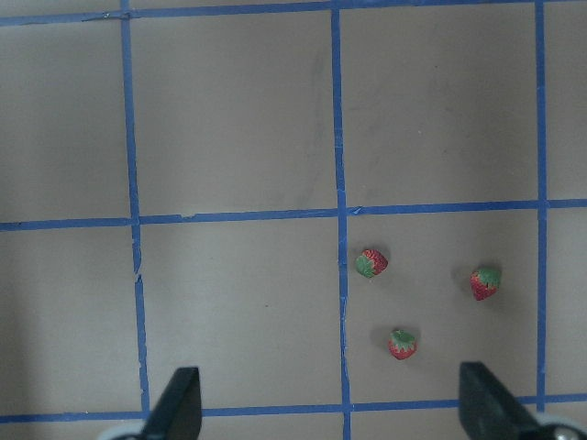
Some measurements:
### What's the camera depth reading for the surface at <482, 24>? In millimetres, please. Tell me briefly.
Roughly 488 mm.

### Estimate the real-world distance between the surface at <164, 250> and the surface at <277, 275>. In millimetres, please. Tell me briefly.
137 mm or so.

### Between the surface at <52, 197> and the surface at <515, 389>, how far is it? In millimetres, please. Tell me briefly.
599 mm

### the depth at the surface at <277, 275>? In millimetres, please. Answer in a sentence.
It's 507 mm away.

